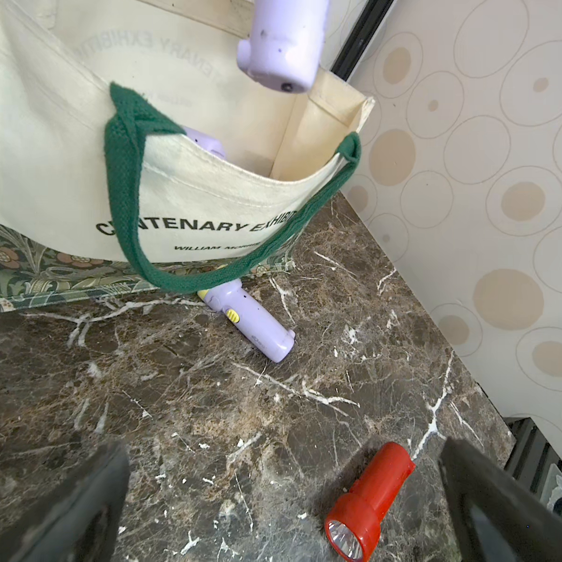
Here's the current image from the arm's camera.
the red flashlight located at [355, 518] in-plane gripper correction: 64 mm to the right; 215 mm down
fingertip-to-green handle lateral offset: 67 mm to the left
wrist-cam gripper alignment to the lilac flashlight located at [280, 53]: 2 mm to the left; 111 mm up
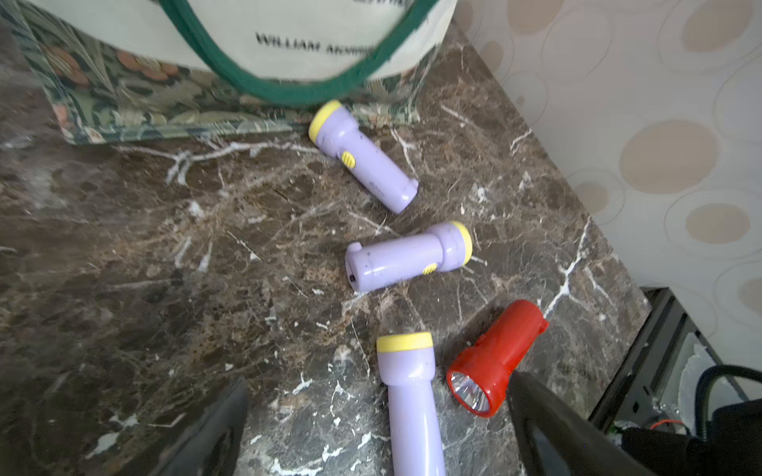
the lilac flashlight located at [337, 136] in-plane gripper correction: 39 mm to the left; 54 mm up
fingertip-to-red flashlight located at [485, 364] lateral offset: 90 mm to the right
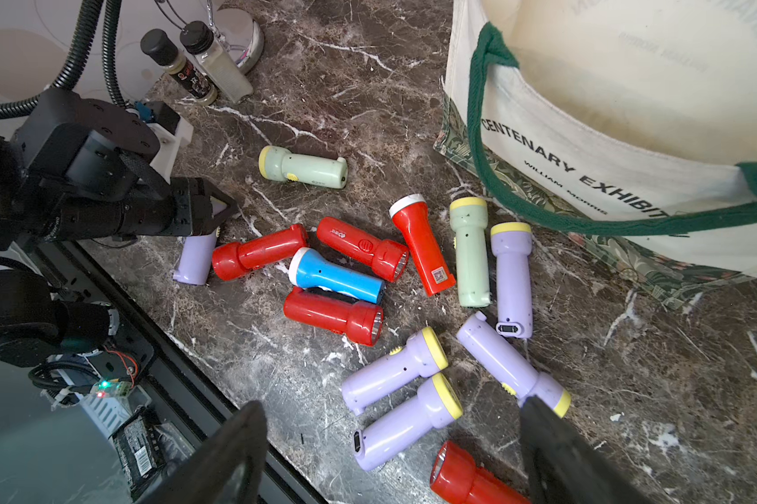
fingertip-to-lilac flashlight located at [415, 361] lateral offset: 23 mm to the right
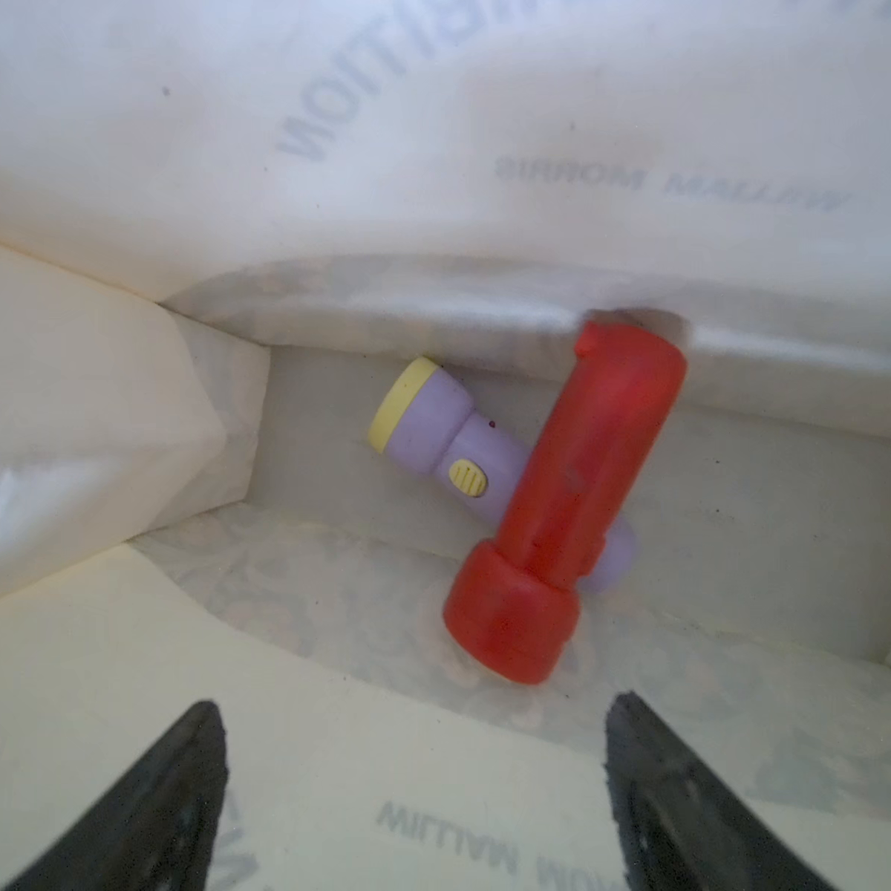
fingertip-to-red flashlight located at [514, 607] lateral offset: 33 mm to the right
